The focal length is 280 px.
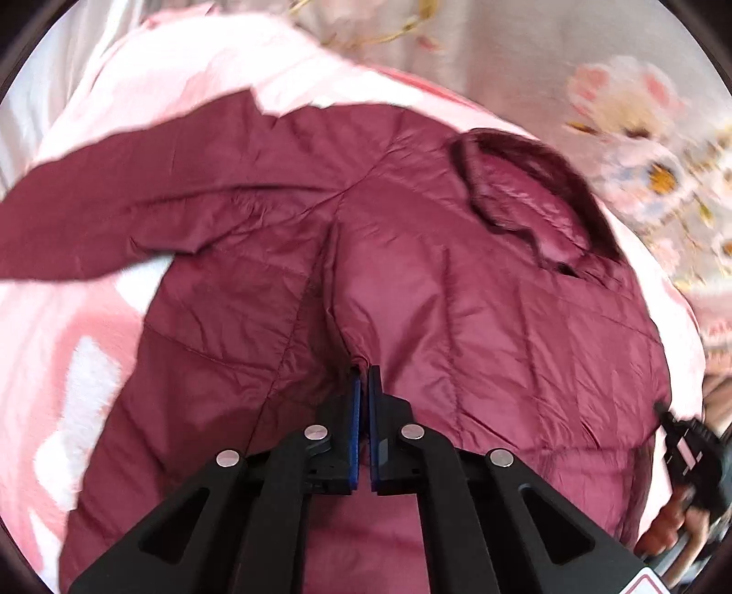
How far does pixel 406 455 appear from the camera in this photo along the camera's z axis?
0.231ft

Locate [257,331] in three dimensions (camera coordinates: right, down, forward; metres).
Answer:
(-0.059, 0.013, 0.143)

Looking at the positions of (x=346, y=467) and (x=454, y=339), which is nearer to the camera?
(x=346, y=467)

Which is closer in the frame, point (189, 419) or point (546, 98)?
point (189, 419)

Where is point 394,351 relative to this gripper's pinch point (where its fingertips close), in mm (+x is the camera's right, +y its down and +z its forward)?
(14, -12, 18)

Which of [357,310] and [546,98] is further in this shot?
[546,98]

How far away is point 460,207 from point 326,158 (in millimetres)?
120

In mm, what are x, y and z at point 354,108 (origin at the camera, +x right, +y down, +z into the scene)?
(-13, -201, 233)

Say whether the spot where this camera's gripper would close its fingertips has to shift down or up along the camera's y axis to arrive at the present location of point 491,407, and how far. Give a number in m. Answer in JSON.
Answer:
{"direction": "down", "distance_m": 0.024}

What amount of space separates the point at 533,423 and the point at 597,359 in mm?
113

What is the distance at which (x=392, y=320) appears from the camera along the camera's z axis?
15.5cm

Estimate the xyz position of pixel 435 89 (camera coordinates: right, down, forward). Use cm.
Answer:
(10.7, -34.5, 34.0)

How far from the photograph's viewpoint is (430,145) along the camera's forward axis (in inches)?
9.53

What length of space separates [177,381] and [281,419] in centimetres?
6.0

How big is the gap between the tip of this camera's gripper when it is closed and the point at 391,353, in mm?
24

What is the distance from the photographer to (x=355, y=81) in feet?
0.933

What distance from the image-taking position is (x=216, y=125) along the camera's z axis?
0.570 ft

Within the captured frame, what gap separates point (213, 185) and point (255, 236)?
5.1 cm

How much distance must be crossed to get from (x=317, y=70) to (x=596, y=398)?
46.3 centimetres

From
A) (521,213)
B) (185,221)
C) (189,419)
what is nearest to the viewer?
(189,419)

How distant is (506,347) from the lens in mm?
169

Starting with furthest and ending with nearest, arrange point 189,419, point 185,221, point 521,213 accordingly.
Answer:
point 521,213 → point 185,221 → point 189,419

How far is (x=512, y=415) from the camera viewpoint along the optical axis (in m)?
0.148

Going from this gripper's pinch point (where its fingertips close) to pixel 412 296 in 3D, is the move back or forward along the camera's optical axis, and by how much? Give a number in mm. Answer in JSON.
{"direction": "forward", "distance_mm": 34}

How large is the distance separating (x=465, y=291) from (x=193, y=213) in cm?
18.6

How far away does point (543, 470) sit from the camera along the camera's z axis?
137 millimetres

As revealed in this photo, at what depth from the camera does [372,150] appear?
21.8 cm
